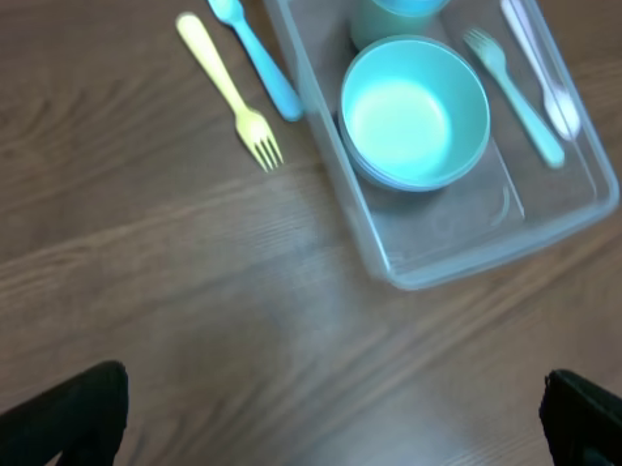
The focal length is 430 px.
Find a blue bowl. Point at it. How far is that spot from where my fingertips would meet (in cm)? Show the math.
Where the fingertips would meet: at (331, 382), depth ≈ 9.5 cm
Blue bowl: at (414, 119), depth ≈ 37.5 cm
Ahead = object depth − fingertip depth = 37.5 − 9.5 = 28.0 cm
Right of the fingertips ≈ 7.1 cm
Down from the fingertips ≈ -13.4 cm
Total distance = √(ahead² + right² + down²) = √(28.0² + 7.1² + (-13.4)²) = 31.8 cm
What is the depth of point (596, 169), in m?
0.304
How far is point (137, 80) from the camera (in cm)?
36.8
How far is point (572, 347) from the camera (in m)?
0.380
